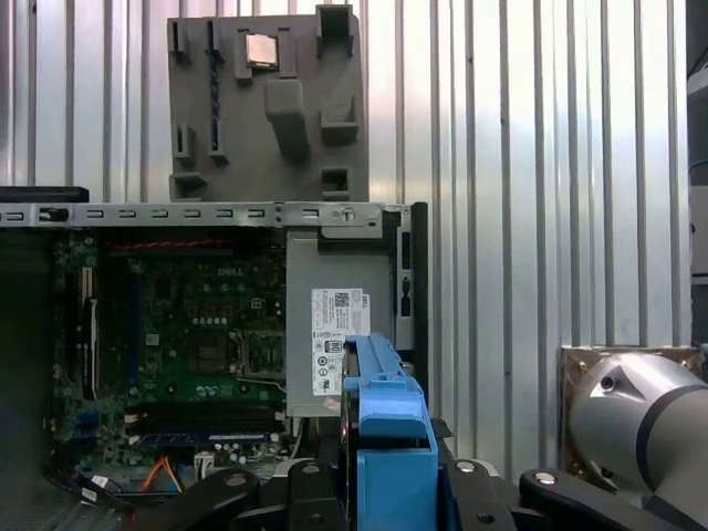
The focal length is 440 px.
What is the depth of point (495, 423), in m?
0.489
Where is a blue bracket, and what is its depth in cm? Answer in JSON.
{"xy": [396, 475], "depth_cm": 11.6}
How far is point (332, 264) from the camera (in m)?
0.322
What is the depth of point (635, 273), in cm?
49.9
